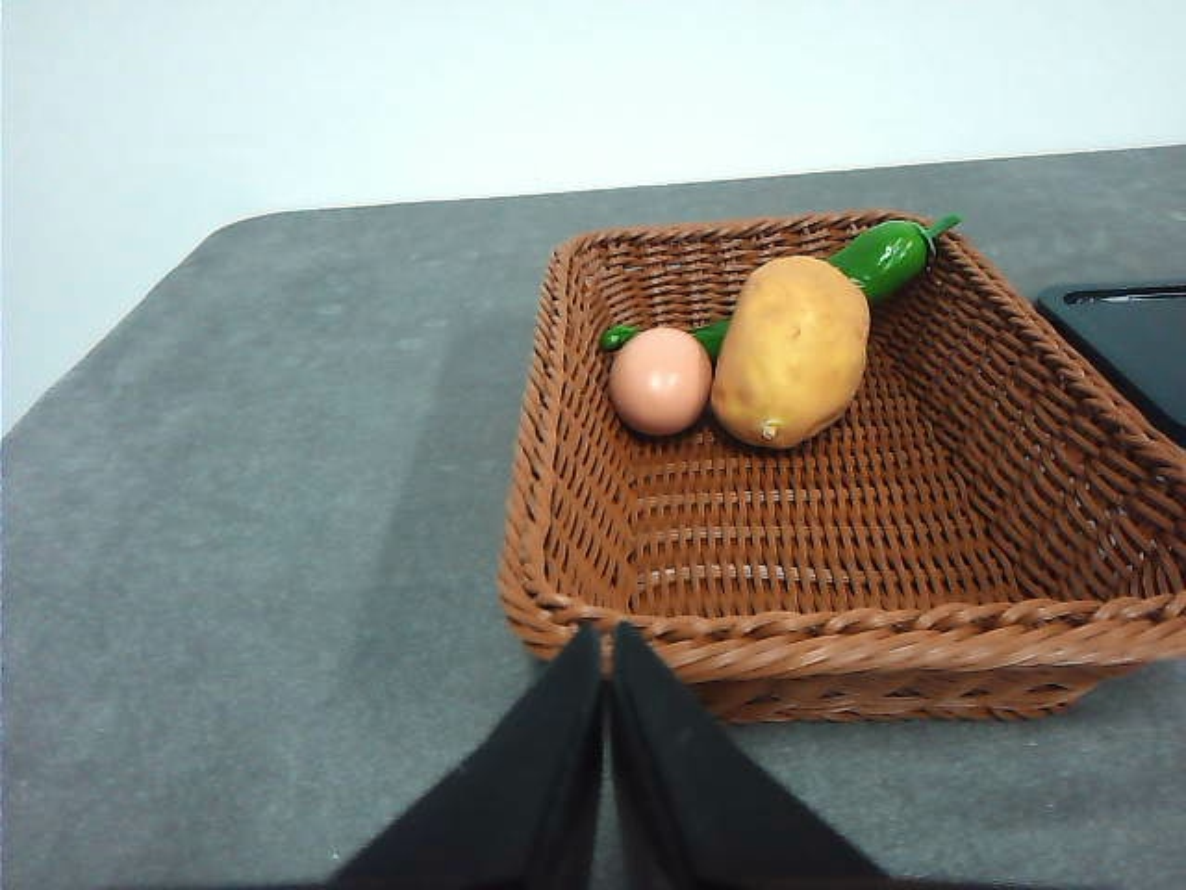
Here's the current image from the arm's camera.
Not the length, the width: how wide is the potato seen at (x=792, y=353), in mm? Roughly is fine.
53
